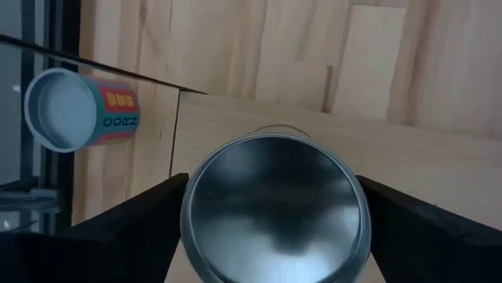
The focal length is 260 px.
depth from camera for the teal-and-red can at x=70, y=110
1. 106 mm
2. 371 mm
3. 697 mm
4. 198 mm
4. 198 mm

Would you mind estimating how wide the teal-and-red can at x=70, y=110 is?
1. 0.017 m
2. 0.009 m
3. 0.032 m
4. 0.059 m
4. 0.059 m

